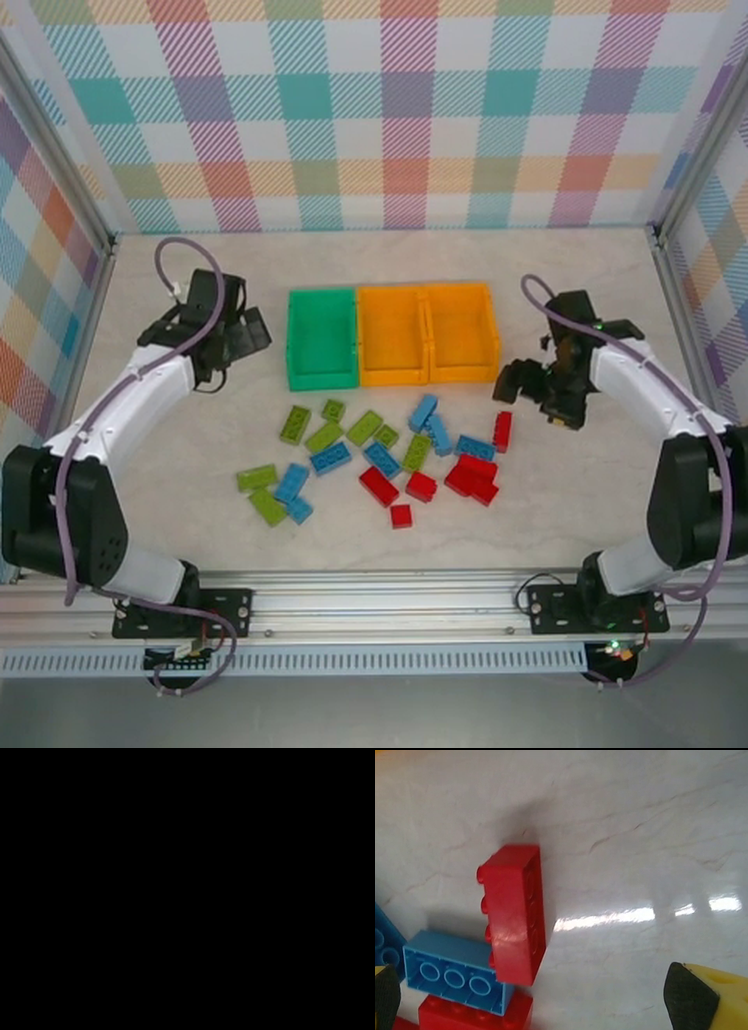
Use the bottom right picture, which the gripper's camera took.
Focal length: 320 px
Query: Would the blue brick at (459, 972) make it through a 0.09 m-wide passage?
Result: Yes.
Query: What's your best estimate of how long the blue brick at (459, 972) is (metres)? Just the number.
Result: 0.066
